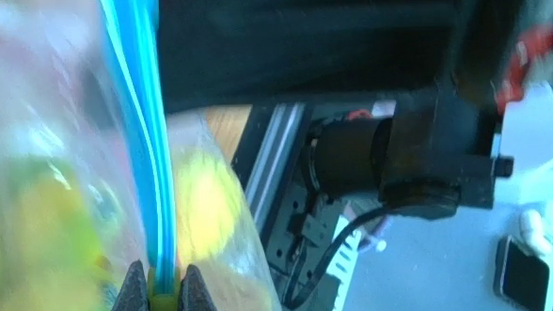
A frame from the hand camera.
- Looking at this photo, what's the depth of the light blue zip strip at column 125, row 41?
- In this image, the depth of the light blue zip strip at column 125, row 41 is roughly 119 millimeters.
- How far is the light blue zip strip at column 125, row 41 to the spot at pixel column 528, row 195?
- In the real scene, the light blue zip strip at column 125, row 41 and the spot at pixel column 528, row 195 are separated by 331 millimeters, point to point.
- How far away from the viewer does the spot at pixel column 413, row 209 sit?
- The spot at pixel column 413, row 209 appears at a camera distance of 426 millimeters.
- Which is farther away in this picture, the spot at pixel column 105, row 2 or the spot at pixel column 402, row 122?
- Checking the spot at pixel column 105, row 2 against the spot at pixel column 402, row 122, the farther from the camera turns out to be the spot at pixel column 402, row 122.
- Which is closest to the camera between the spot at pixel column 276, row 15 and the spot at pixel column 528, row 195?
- Between the spot at pixel column 276, row 15 and the spot at pixel column 528, row 195, the one that comes first in depth is the spot at pixel column 276, row 15.
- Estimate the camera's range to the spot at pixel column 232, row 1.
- The spot at pixel column 232, row 1 is at a depth of 125 millimeters.
